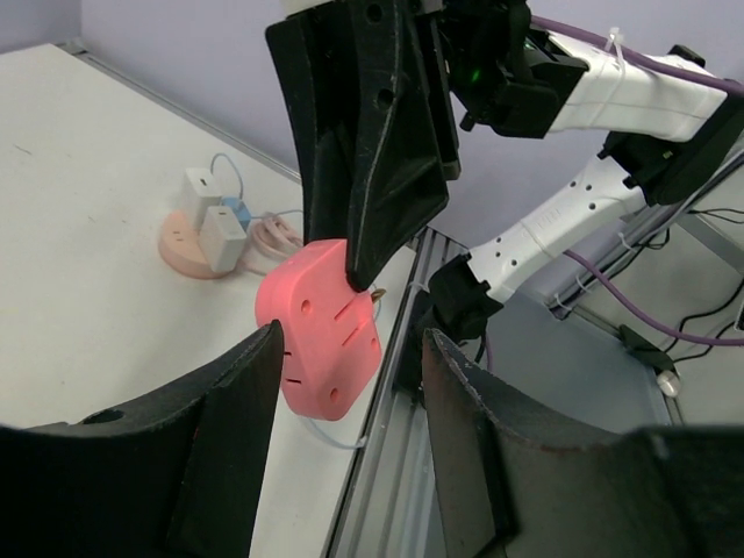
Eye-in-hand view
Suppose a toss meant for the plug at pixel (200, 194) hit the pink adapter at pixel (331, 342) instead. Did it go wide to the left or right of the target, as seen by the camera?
right
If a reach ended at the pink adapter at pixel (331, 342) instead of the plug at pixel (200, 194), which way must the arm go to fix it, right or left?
left
